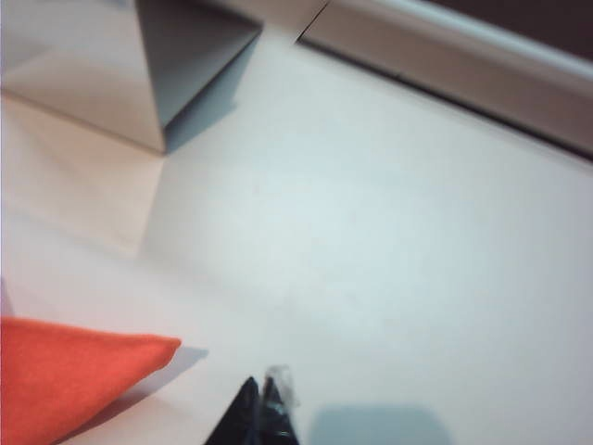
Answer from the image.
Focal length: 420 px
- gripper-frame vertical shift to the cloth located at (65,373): Down 0.122 metres
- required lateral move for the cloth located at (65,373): Left
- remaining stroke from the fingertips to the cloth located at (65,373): 0.098 metres
